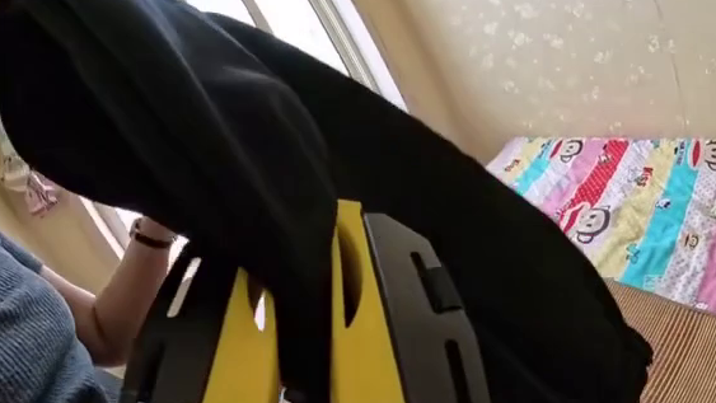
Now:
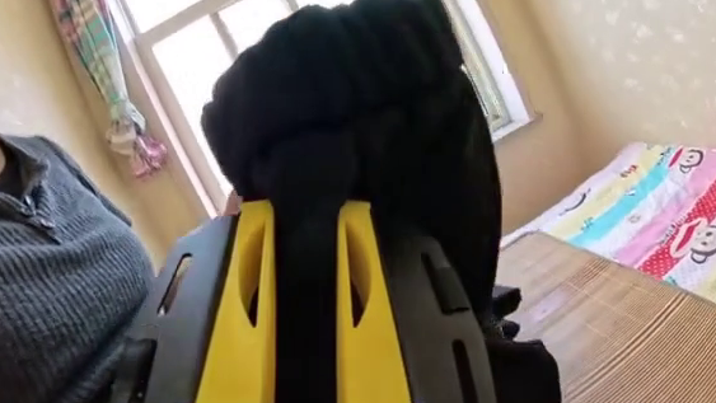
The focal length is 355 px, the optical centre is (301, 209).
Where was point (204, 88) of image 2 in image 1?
hidden
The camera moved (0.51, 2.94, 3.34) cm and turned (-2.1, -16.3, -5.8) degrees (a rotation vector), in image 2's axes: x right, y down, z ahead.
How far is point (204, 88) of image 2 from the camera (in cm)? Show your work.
In image 1: hidden, so can't triangulate
Depth by eye ≈ 200.7 cm
